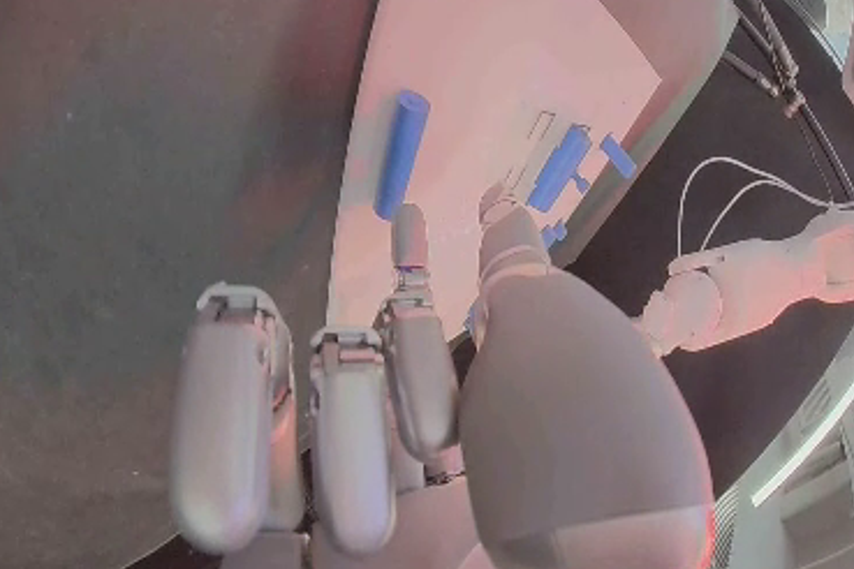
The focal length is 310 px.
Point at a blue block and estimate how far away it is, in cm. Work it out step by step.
Position in the image: (413, 112)
Endpoints: (385, 217), (416, 94)
Apparent size = √((416 - 385)² + (217 - 94)²) = 127 px
True size ≈ 5.0 cm
Depth = focal length × true size / apparent size = 310 × 5.0 / 127 = 12.2 cm
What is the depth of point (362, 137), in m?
0.12
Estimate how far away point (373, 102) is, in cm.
11.3
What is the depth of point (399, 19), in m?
0.09
